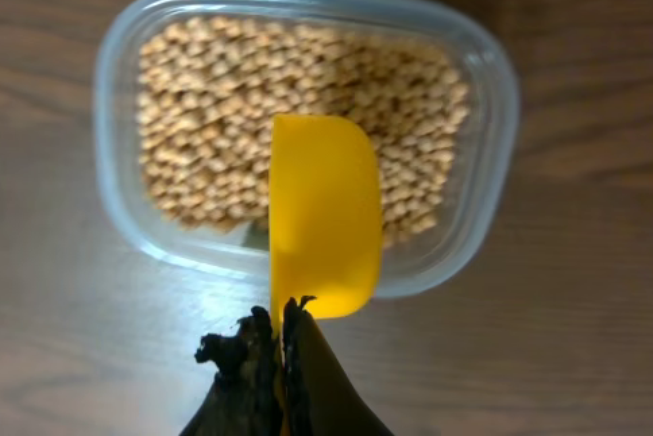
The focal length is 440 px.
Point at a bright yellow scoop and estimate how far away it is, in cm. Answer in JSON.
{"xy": [324, 180], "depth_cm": 11.2}
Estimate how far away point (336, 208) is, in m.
0.110
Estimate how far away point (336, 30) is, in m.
0.170
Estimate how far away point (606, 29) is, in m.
0.203
